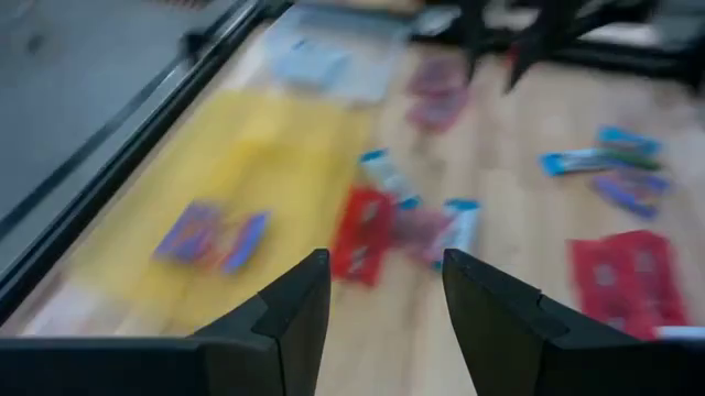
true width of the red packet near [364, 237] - 5cm
